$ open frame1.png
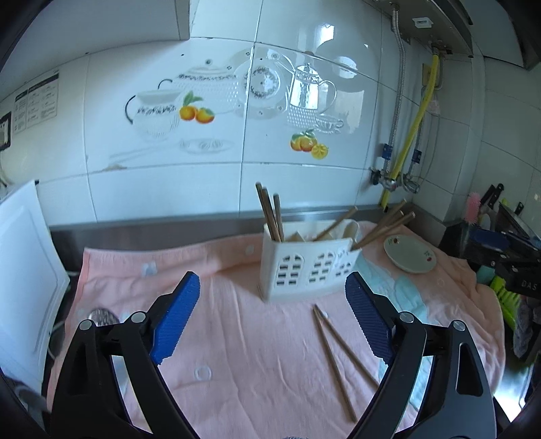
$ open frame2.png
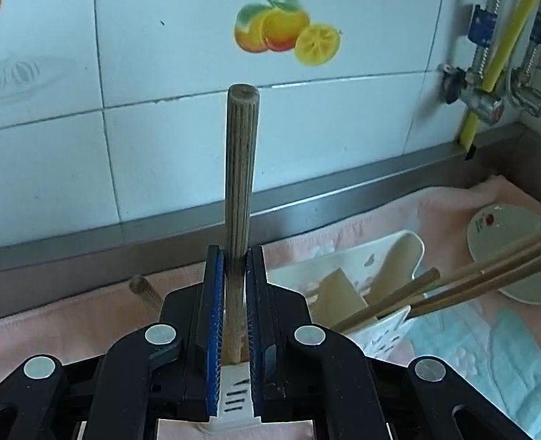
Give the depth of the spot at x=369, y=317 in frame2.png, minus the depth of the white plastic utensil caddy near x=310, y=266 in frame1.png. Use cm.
-8.9
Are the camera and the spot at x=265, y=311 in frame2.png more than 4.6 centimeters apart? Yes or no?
Yes
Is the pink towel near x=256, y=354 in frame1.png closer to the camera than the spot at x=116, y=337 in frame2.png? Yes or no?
Yes
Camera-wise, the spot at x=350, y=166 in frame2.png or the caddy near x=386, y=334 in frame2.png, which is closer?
caddy near x=386, y=334 in frame2.png
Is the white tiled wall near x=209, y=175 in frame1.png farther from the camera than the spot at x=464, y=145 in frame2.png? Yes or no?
No
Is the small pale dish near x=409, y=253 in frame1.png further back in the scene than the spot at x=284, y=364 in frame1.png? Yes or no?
Yes
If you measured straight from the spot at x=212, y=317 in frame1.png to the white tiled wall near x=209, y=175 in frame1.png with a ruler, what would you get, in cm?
26.3
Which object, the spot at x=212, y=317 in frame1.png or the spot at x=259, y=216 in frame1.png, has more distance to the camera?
spot at x=259, y=216 in frame1.png
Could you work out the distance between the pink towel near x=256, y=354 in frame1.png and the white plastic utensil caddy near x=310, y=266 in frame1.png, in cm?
17.2
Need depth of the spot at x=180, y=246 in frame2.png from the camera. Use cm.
33.4
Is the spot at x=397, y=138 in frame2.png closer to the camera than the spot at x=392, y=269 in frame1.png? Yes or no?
Yes
